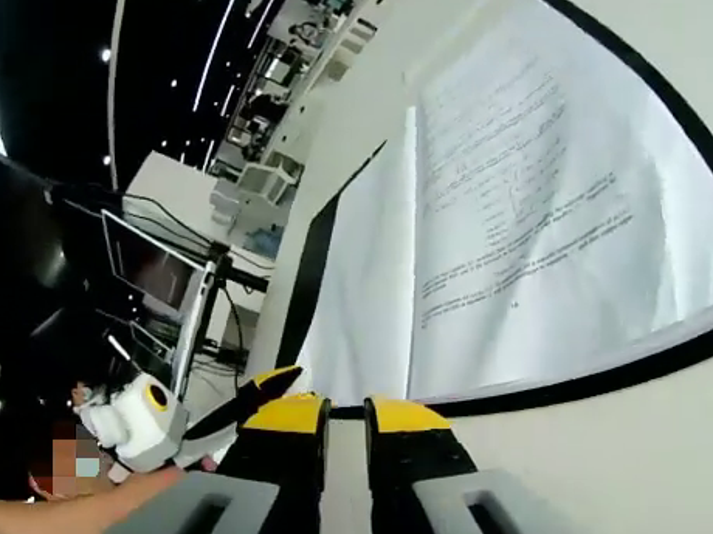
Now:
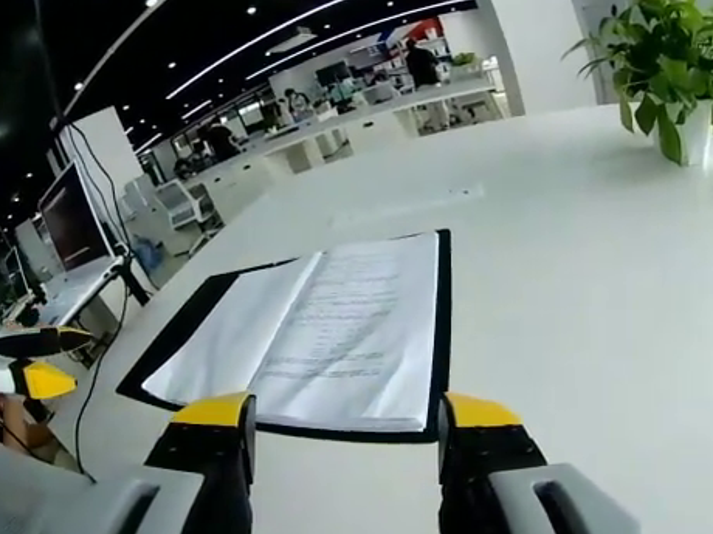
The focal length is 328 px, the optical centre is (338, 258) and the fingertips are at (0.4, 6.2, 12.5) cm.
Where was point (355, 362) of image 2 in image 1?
[574, 218]
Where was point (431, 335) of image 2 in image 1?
[656, 100]
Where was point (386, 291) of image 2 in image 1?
[536, 87]
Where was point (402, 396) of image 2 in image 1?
[705, 243]
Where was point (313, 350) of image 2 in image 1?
[488, 234]
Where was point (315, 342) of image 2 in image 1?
[482, 220]
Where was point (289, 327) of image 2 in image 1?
[428, 219]
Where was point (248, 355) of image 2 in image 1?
[392, 294]
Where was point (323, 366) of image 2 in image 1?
[519, 253]
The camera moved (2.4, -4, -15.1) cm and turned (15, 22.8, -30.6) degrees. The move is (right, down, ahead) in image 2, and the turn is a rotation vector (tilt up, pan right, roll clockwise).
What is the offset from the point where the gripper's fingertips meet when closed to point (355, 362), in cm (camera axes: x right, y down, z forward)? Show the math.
In image 1: (574, 218)
Lens distortion: too large to triangulate
Estimated depth: about 28.9 cm
Right of the camera: about 1.5 cm
Down from the camera: about 9.6 cm
Offset = (right, down, depth) - fingertips = (1.5, 9.6, 28.9) - (0.4, 6.2, 12.5) = (1.1, 3.4, 16.4) cm
Between the fingers? no
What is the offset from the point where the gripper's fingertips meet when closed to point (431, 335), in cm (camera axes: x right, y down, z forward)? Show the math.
In image 1: (656, 100)
Lens distortion: too large to triangulate
Estimated depth: about 28.9 cm
Right of the camera: about 8.6 cm
Down from the camera: about 7.1 cm
Offset = (right, down, depth) - fingertips = (8.6, 7.1, 28.9) - (0.4, 6.2, 12.5) = (8.2, 0.9, 16.4) cm
Between the fingers? no
